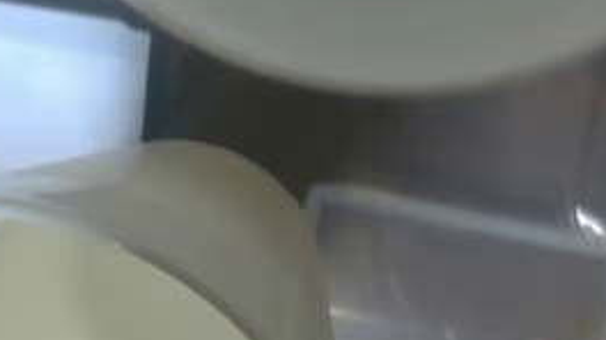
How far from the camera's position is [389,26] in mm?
115

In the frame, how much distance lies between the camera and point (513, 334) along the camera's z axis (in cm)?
17.9

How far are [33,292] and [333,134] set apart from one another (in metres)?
0.07

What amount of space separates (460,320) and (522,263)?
2.1 centimetres

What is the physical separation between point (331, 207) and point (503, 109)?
4.6cm

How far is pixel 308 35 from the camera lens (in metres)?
0.11

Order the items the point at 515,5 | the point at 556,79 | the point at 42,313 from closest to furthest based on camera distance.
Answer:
1. the point at 515,5
2. the point at 42,313
3. the point at 556,79

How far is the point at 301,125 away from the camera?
6.76 inches

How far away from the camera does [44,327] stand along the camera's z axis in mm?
142

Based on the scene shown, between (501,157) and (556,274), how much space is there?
0.03 metres

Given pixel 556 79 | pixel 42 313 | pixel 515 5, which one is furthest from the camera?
pixel 556 79

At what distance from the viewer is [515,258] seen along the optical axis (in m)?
0.17

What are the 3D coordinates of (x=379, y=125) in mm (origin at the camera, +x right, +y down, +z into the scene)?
(18, -10, 170)

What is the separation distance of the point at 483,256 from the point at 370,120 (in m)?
0.04

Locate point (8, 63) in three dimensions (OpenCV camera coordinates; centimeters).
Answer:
(-6.8, -2.5, 17.4)

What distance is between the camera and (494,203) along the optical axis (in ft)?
0.56

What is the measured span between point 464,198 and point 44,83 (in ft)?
0.33

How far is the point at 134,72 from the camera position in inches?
6.76

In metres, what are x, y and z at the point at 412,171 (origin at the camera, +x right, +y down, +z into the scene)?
(0.025, 0.000, 0.172)

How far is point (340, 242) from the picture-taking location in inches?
6.99

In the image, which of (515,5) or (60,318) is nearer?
(515,5)

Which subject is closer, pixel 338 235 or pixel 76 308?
pixel 76 308

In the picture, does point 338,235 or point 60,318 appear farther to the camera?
point 338,235
